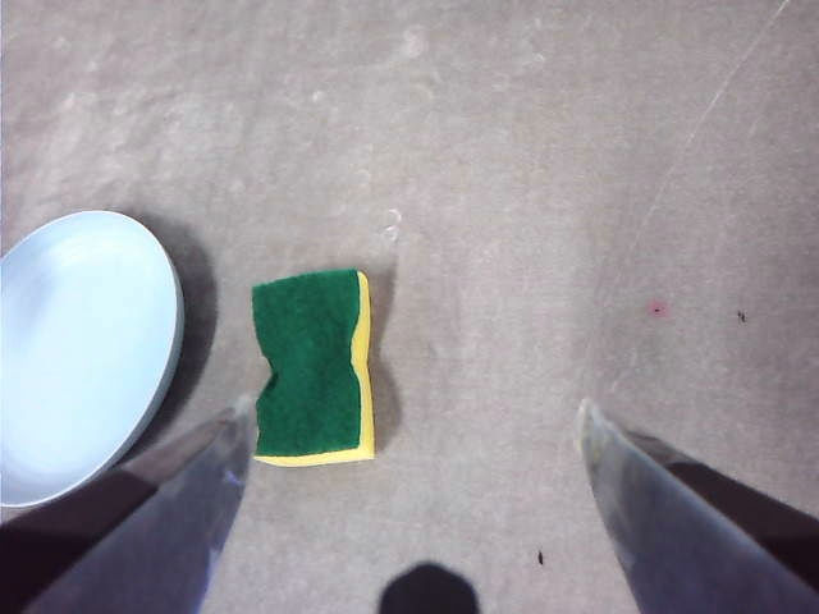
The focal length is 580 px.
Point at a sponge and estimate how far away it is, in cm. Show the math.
Position in the image: (310, 365)
Endpoints: (311, 271), (315, 464)
Apparent size = √((315 − 311)² + (464 − 271)²) = 193 px
Actual size ≈ 10.3 cm
Depth = focal length × actual size ÷ apparent size = 580 × 10.3 ÷ 193 = 31.0 cm
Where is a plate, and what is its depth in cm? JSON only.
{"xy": [77, 360], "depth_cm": 39.5}
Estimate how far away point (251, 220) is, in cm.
39.3
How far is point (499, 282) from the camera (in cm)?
32.2
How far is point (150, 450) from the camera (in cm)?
10.1
